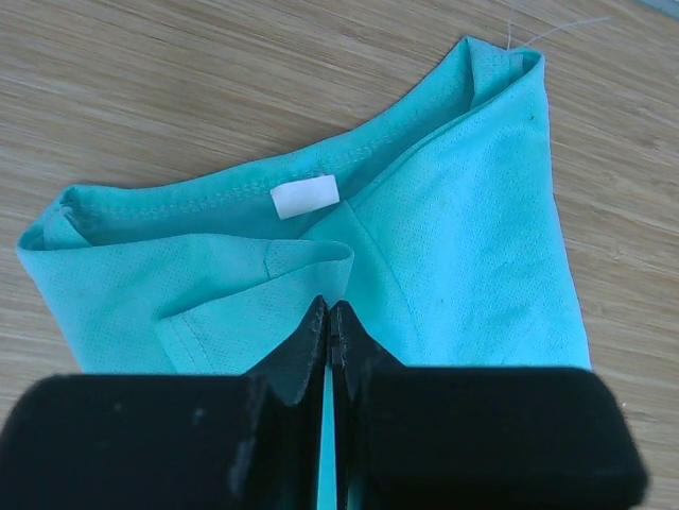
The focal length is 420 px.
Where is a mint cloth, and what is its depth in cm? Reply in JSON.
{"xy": [185, 276], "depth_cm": 16.6}
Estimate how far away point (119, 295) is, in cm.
16.4
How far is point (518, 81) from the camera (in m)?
0.172
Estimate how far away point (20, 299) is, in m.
0.167
